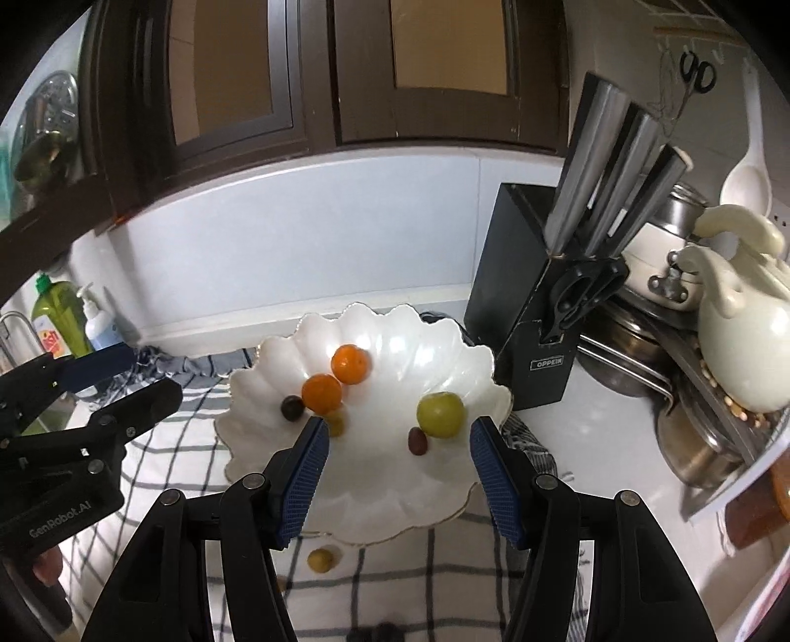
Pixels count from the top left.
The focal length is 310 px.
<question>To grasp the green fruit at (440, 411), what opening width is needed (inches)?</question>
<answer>1.8</answer>
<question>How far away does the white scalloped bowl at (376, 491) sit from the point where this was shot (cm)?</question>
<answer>25.7</answer>
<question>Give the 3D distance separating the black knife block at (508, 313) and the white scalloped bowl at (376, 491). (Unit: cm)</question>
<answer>20.7</answer>
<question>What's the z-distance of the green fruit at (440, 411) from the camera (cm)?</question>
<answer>28.1</answer>
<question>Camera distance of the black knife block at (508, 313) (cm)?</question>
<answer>27.4</answer>
